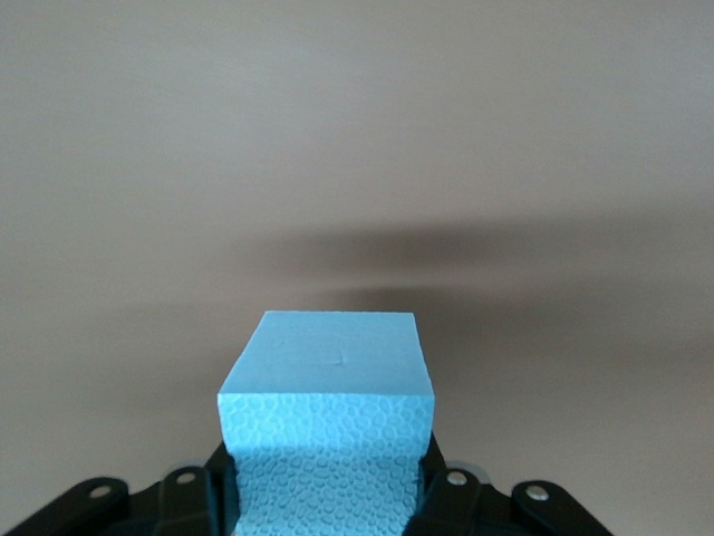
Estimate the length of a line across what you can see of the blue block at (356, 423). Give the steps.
True span ~ 6.0 cm
Endpoints: (221, 423), (432, 423)
Span in the image = 432 - 221 = 211 px
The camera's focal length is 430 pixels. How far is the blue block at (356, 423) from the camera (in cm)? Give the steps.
Distance from the camera = focal length * true span / span in the image = 430 * 6.0 / 211 = 12.2 cm
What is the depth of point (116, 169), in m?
0.269
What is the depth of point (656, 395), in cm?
32.7
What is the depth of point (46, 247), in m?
0.280
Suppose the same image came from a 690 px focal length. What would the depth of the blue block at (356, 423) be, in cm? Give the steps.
Distance from the camera = focal length * true span / span in the image = 690 * 6.0 / 211 = 19.6 cm
